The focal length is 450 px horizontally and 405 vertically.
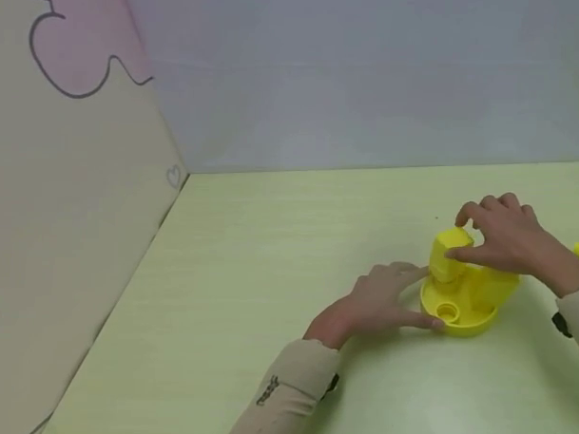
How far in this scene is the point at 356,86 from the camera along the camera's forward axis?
66.0cm

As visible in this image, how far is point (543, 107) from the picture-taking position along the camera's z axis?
0.640 metres

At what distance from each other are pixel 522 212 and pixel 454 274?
0.413 ft

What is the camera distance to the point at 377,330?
50.8cm

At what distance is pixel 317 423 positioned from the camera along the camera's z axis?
53.0cm

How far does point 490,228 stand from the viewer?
1.532ft

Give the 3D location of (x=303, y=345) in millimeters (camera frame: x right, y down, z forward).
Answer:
(16, 144, 486)

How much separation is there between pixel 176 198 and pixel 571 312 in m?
0.645

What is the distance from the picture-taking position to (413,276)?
57.4cm

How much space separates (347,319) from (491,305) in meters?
0.177

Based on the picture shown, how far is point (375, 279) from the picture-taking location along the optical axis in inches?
21.96

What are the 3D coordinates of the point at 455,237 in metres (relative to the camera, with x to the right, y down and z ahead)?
(0.203, 0.030, 0.537)

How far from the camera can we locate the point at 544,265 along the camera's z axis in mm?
406

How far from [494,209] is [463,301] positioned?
0.153m

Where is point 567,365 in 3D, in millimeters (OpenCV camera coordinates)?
(308, 186, 480)

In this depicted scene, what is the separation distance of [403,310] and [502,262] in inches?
5.45

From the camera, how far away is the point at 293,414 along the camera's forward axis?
446 mm
